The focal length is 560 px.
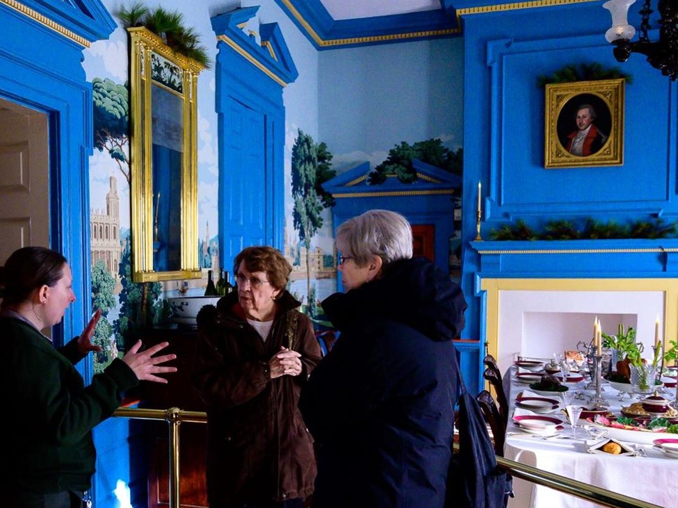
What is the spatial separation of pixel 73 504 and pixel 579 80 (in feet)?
17.8

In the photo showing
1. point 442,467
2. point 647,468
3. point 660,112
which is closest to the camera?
point 442,467

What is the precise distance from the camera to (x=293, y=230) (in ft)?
19.6

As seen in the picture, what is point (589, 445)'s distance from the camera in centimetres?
249

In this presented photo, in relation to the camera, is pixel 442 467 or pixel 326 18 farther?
pixel 326 18

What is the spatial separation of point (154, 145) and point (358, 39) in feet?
12.6

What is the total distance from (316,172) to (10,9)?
4299 mm

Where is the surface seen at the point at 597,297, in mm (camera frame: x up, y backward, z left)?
(-431, -5437, -2584)

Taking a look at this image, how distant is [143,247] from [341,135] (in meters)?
3.78

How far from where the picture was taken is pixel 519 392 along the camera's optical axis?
3711mm

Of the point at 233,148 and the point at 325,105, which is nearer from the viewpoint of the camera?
the point at 233,148

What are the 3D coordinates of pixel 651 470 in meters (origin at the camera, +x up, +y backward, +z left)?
(-0.92, -2.30, -1.33)

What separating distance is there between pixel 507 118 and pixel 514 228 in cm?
114

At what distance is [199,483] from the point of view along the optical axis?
322cm

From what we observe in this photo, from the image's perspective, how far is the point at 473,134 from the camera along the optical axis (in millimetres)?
5758

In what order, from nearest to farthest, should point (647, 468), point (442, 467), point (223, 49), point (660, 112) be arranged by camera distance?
point (442, 467)
point (647, 468)
point (223, 49)
point (660, 112)

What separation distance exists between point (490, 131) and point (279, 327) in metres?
4.18

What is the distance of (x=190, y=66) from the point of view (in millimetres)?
3849

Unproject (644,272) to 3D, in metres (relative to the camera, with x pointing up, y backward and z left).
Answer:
(-0.18, -5.27, -2.97)

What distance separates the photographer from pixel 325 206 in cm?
676

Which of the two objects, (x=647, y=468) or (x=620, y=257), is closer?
(x=647, y=468)

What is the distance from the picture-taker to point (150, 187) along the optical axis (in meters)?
3.50

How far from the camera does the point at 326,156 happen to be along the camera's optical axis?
265 inches
